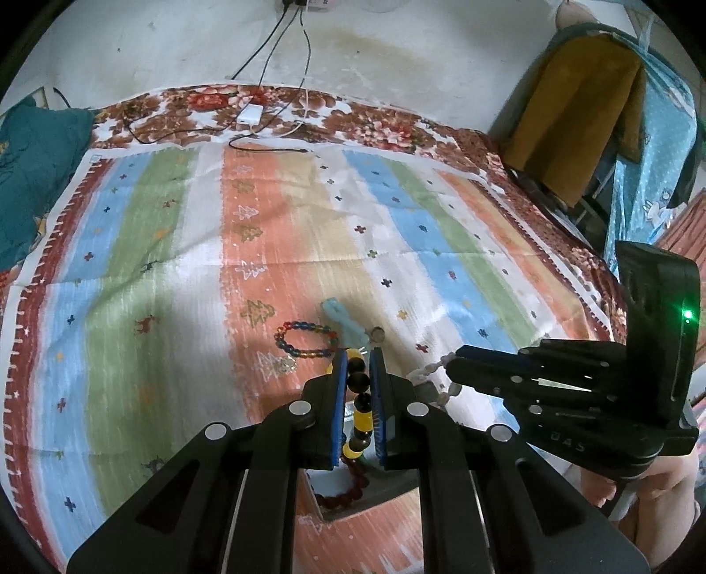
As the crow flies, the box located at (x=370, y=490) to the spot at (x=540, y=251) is 84.7 cm.
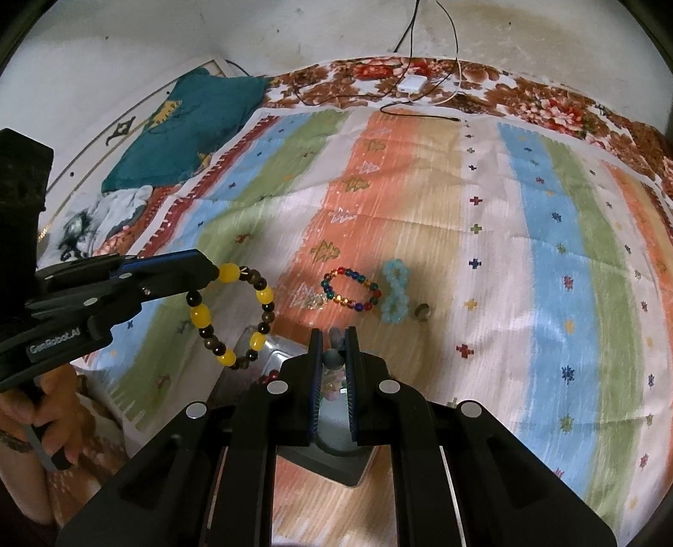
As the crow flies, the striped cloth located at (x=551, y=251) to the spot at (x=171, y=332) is 53.9 cm.
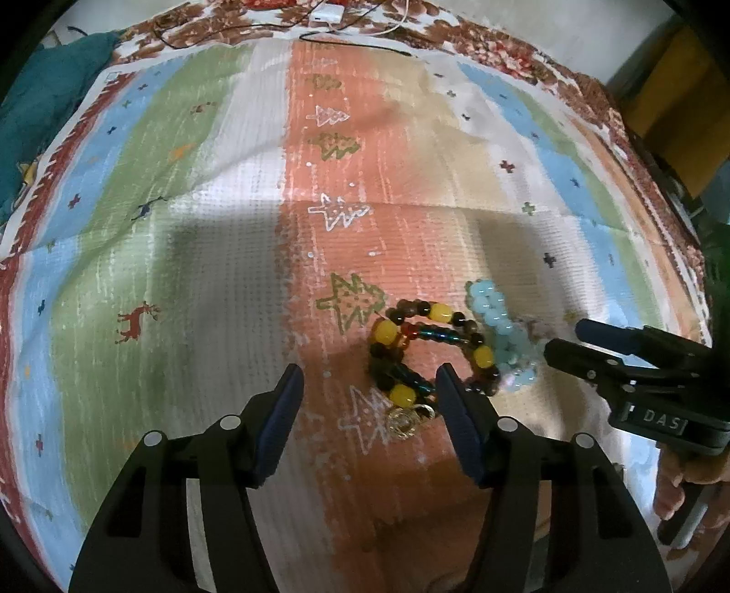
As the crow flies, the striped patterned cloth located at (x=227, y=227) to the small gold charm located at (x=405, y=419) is 16.6 cm.
